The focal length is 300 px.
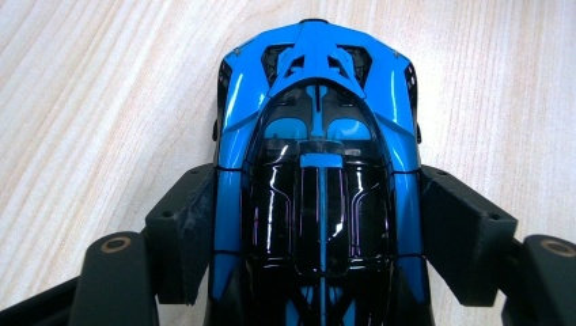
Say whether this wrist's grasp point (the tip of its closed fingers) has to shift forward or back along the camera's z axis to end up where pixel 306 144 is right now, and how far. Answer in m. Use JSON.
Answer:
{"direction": "back", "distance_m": 0.035}

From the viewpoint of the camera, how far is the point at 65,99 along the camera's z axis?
12.5cm

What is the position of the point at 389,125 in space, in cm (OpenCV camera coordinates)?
(2.9, -1.1, 8.4)

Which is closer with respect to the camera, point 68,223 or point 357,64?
point 357,64

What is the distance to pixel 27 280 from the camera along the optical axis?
10.7cm

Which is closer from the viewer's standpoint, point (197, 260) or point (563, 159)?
point (197, 260)

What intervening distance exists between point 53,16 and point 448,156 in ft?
0.607

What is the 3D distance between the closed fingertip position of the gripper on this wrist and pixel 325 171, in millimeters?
43

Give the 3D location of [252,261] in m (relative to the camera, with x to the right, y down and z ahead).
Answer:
(-0.009, 0.024, 0.071)

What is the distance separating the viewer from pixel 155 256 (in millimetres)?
64

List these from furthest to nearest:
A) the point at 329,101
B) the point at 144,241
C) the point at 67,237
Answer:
the point at 67,237, the point at 329,101, the point at 144,241

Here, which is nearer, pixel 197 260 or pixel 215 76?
pixel 197 260

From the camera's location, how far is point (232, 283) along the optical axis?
2.81 inches

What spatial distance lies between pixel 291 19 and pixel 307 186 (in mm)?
95

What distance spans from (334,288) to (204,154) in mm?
75

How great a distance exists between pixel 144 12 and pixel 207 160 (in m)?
0.078

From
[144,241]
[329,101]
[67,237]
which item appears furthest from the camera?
[67,237]

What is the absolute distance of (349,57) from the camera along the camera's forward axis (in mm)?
92

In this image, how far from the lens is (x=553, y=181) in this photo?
11.4cm

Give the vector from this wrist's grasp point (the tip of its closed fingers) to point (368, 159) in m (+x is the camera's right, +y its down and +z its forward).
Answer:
(0.012, -0.008, -0.034)

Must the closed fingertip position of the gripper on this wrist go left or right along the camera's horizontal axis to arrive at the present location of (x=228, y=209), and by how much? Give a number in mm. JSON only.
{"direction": "left", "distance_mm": 25}

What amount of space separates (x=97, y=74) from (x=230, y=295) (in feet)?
0.376

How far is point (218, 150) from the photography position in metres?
0.084

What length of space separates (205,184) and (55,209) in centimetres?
7.9

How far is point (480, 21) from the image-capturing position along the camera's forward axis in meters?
0.132

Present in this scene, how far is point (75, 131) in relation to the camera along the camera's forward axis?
0.121 meters

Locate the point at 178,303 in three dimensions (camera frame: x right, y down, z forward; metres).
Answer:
(-0.025, 0.032, 0.068)
